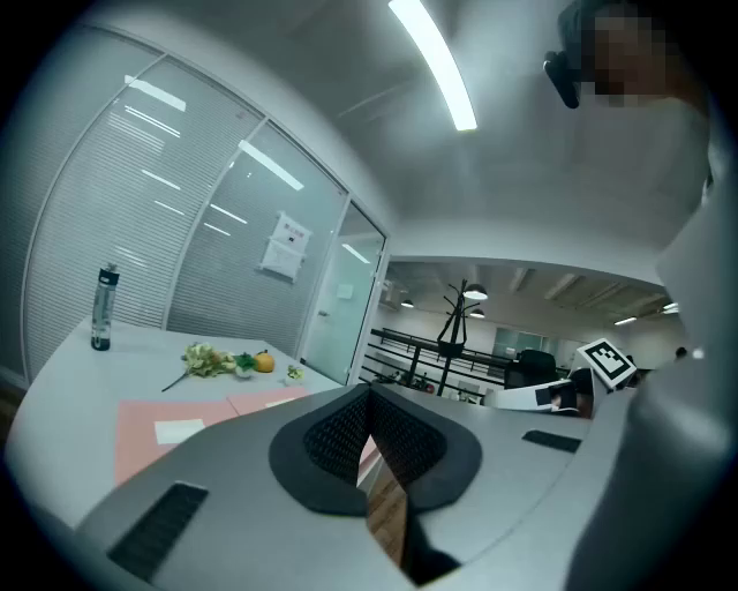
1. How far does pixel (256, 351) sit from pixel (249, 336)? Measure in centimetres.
49.4
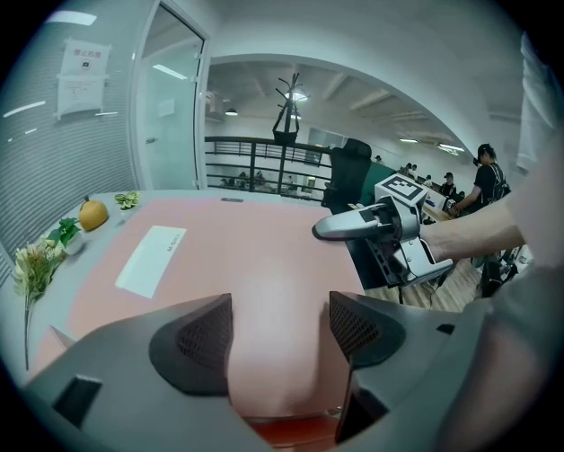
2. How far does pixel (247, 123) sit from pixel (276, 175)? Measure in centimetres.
312.4
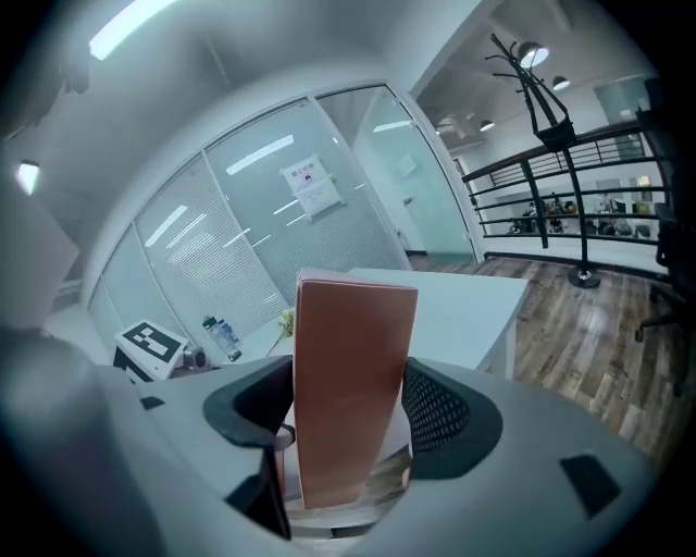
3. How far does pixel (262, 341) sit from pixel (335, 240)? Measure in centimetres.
94.1
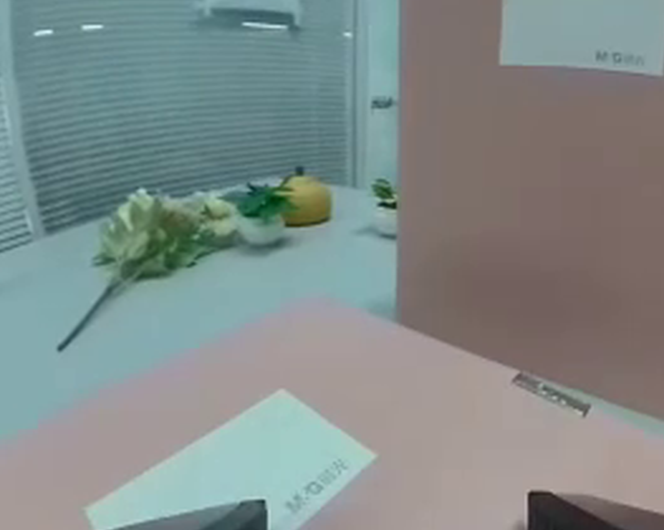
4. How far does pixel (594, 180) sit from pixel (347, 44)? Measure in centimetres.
142.1
